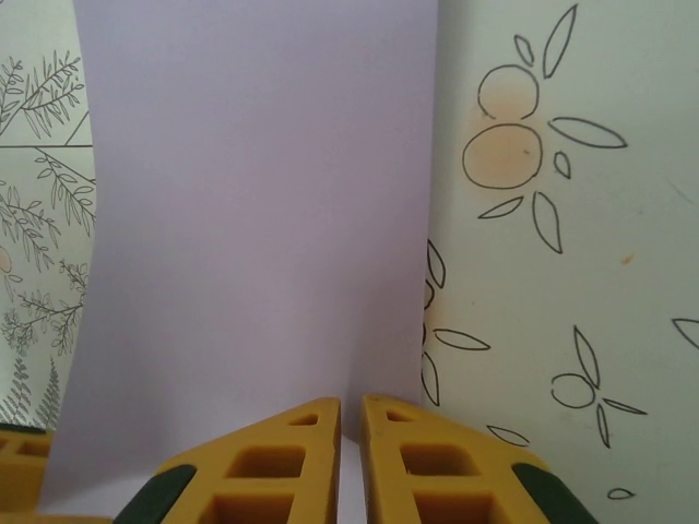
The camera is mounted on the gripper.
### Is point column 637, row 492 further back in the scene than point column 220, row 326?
no

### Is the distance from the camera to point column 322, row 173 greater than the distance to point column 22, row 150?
no

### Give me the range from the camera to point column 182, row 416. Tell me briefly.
About 12.0 cm.

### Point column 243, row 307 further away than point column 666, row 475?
yes

